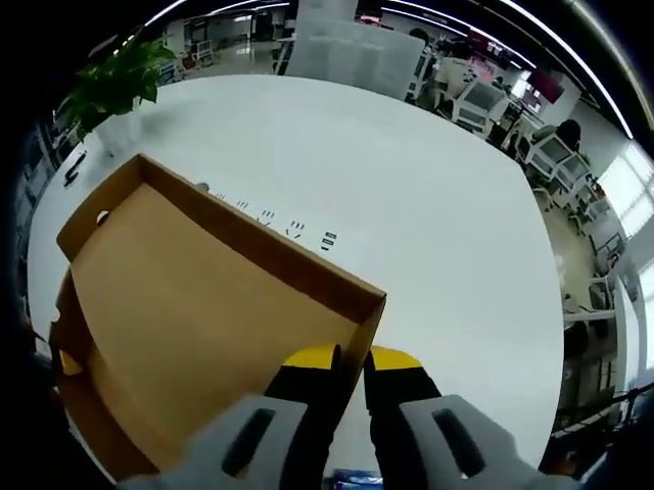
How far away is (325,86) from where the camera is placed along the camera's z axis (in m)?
0.525

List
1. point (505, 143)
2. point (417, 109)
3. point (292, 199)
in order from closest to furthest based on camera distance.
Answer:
point (292, 199)
point (417, 109)
point (505, 143)

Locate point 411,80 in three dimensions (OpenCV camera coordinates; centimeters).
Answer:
(23.7, -57.5, 53.1)

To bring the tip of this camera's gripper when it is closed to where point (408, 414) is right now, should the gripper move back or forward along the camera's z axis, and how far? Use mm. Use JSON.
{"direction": "back", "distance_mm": 78}

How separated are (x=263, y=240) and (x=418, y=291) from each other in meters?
0.180

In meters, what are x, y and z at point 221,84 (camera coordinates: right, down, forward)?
(-0.435, -0.601, 0.511)

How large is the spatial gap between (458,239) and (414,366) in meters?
0.257

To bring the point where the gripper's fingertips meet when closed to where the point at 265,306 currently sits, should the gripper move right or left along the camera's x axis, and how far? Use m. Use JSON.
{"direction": "left", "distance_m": 0.065}

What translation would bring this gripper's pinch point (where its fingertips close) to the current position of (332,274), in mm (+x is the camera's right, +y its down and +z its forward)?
(-16, -41, 1)

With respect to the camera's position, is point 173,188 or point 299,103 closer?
point 173,188

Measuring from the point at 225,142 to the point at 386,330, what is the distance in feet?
1.330

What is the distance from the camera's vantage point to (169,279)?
0.131 m

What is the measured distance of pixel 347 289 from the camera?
131 mm

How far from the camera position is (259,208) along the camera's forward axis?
0.259 meters

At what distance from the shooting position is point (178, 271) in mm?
137

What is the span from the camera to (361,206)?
284mm

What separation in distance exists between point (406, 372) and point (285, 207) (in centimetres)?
23.7

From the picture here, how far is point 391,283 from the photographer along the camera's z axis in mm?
236

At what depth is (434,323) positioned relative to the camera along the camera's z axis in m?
0.219

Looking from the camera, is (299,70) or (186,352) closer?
(186,352)

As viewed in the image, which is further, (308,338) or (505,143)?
(505,143)

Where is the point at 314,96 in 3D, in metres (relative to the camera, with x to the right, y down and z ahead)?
(-0.072, -0.411, 0.466)

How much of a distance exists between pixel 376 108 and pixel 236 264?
525mm

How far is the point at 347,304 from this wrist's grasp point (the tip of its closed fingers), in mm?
24

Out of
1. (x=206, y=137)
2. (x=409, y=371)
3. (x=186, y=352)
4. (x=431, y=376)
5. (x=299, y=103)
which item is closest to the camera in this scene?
(x=409, y=371)

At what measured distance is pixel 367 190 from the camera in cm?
30.1

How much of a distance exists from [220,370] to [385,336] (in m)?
0.159
